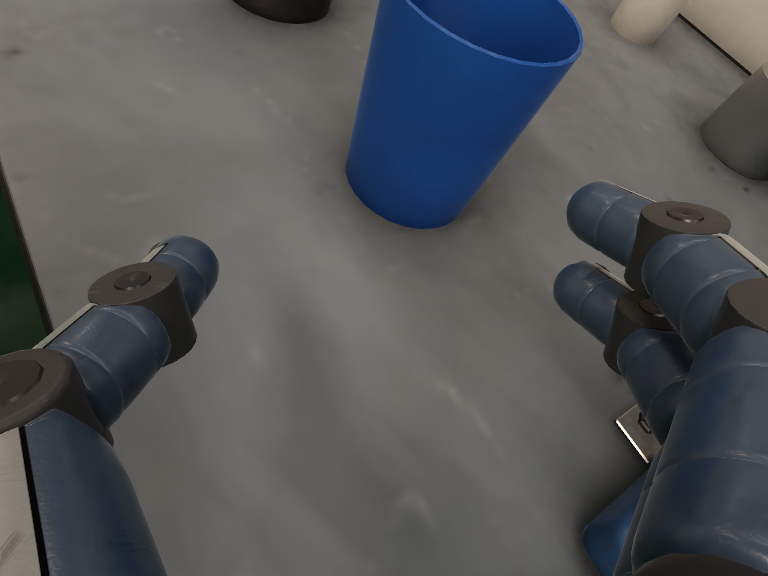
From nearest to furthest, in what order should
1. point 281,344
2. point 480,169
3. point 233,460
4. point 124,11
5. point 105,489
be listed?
point 105,489 < point 233,460 < point 281,344 < point 480,169 < point 124,11

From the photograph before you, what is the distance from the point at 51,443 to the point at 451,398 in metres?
0.157

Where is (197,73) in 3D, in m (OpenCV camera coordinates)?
(-0.104, -0.120, 0.262)

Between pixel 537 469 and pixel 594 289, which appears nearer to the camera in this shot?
pixel 594 289

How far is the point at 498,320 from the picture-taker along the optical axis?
231 mm

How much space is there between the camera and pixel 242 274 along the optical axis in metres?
0.204

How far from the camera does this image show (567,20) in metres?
0.201

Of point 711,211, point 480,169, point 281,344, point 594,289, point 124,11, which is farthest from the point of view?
point 124,11

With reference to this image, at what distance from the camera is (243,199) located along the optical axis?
22.5 centimetres

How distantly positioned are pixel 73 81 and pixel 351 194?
14.8 cm

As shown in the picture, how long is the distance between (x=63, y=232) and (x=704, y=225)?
0.710ft

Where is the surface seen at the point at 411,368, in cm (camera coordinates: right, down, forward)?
(1.2, 3.5, 20.3)

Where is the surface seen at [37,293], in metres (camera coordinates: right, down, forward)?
(-0.132, 0.002, 0.179)

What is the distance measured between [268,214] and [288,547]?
141 mm

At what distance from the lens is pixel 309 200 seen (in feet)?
0.777

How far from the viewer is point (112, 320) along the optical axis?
0.303 feet

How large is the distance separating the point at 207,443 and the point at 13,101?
0.186 m

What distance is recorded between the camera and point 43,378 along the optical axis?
77 mm

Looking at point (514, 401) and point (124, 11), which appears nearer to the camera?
point (514, 401)

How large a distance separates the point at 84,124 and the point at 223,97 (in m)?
0.070

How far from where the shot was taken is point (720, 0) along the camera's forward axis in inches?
19.79

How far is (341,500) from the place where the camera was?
0.167m

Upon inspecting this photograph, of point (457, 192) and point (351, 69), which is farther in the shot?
point (351, 69)
